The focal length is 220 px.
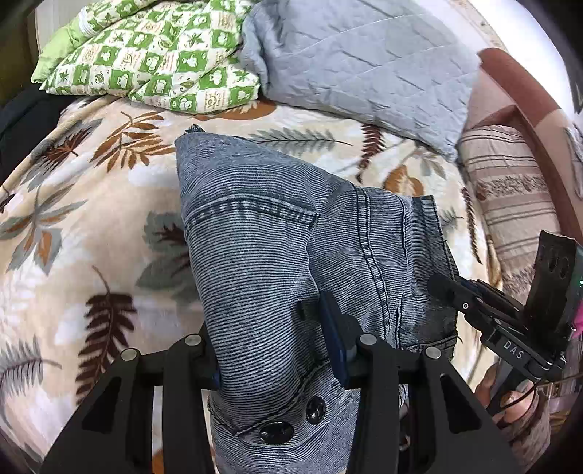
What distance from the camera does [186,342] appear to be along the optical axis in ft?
0.241

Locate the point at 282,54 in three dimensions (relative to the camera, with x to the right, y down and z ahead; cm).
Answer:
(0.2, -28.6, 26.2)

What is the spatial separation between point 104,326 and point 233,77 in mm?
371

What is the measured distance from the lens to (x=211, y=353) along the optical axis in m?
0.074

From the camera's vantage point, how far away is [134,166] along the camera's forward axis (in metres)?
0.236

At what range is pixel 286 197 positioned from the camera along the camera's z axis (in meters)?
0.111

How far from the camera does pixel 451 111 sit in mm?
374

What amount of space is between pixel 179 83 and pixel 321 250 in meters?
0.313

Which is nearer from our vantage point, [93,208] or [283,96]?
[93,208]

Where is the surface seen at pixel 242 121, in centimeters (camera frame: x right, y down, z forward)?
(-6.3, -19.0, 32.4)

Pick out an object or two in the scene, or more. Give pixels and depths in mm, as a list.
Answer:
- folded grey-blue corduroy pants (276, 233): 103 mm
- leaf-patterned beige blanket (91, 204): 200 mm

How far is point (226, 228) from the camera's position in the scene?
9.3cm

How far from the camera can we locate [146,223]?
21.6 cm

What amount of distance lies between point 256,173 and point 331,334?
0.082m

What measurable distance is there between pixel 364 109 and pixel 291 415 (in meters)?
0.468

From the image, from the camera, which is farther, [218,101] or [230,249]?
[218,101]

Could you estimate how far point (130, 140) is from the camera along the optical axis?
0.242 metres

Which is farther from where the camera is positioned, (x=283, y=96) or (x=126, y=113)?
(x=283, y=96)
